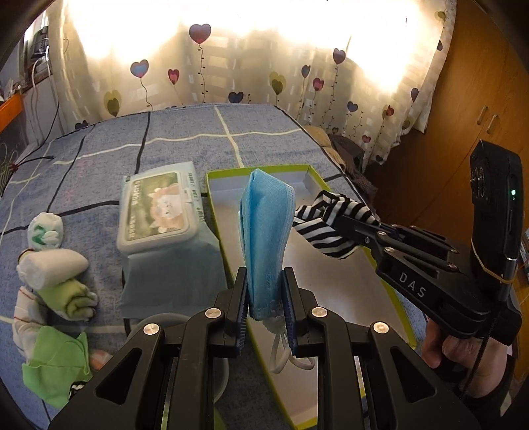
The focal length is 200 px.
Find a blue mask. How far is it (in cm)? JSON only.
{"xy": [266, 232], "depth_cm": 10.6}
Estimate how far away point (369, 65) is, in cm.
50.8
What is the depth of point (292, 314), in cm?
7.8
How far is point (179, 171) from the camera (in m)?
0.19
